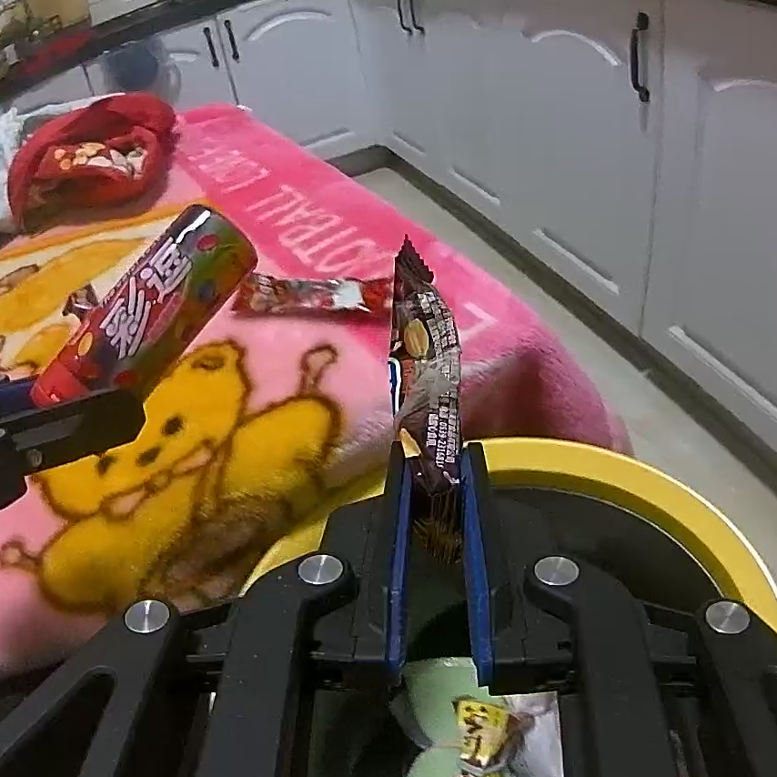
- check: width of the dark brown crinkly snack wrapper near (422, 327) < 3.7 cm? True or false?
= True.
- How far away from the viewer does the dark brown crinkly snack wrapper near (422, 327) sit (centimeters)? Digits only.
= 14
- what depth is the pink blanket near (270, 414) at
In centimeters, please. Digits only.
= 28
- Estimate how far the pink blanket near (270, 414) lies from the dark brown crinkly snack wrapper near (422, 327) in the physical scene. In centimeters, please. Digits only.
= 17
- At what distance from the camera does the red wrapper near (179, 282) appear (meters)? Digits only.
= 0.17
